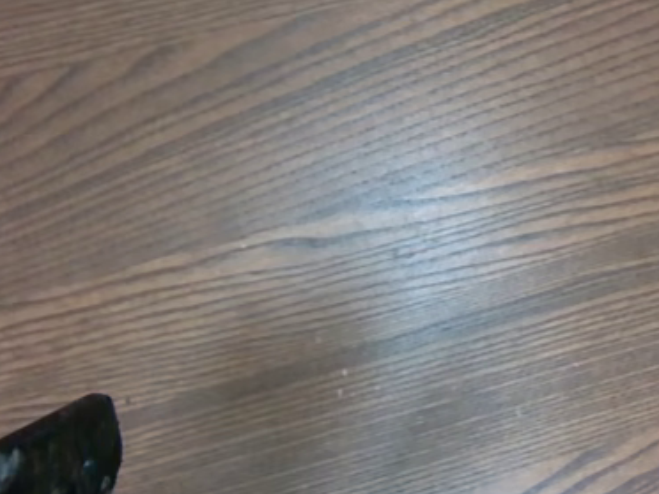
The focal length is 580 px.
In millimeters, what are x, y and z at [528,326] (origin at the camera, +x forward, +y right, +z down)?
(312, 112, 45)

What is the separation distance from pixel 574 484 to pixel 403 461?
0.313 feet

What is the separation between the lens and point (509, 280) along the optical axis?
315 mm

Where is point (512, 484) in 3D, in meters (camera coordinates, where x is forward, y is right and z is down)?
(0.304, 0.099, 0.129)

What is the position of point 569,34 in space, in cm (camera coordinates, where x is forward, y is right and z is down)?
(32.8, 14.5, -12.9)

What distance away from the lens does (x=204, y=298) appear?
1.060ft

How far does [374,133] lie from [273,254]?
0.088 metres

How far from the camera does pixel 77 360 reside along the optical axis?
12.72 inches

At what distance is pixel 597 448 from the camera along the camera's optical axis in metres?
0.304

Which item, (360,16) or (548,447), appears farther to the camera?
(360,16)

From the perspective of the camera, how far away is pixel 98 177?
0.333 meters

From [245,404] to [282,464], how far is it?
0.122 feet

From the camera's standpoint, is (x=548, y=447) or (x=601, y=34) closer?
(x=548, y=447)

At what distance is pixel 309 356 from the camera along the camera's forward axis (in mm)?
317

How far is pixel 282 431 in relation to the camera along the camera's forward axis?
0.314 meters

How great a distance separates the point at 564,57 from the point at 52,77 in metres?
0.294

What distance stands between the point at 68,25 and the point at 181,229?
135mm

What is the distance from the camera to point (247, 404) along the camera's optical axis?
0.316 m

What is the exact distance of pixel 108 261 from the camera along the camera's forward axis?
0.328 m

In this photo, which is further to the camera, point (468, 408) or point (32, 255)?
point (32, 255)

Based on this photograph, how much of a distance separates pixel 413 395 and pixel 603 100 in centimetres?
20.6
